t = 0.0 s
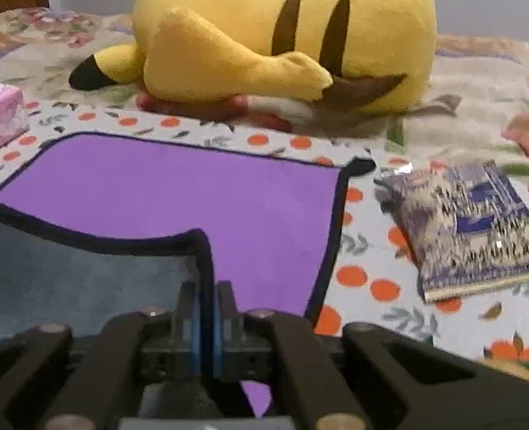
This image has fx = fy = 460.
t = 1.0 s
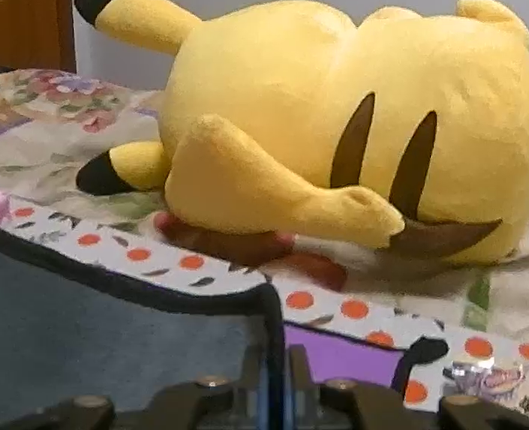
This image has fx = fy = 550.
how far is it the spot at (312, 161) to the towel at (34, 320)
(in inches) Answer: Looks like 13.3 inches.
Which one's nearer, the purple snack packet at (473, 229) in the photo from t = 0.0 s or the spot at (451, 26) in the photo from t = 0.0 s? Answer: The purple snack packet at (473, 229) in the photo from t = 0.0 s is the nearer one.
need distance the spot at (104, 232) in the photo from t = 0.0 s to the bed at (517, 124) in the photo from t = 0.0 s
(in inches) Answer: Estimated: 19.6 inches.
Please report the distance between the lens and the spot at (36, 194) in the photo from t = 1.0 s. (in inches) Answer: I'd say 24.5 inches.
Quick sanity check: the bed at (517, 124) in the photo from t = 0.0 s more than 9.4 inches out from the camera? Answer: yep
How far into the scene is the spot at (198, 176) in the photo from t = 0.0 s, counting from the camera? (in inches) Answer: Around 15.4 inches.
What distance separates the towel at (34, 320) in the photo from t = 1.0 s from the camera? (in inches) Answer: 7.1 inches or so.
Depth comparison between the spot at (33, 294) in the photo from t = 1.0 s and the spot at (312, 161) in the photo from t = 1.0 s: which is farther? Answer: The spot at (312, 161) in the photo from t = 1.0 s, it's more distant.
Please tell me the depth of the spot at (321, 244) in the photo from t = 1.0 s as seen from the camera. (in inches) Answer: Its depth is about 20.5 inches.
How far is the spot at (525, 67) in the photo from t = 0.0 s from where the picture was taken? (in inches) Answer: It's 25.7 inches away.
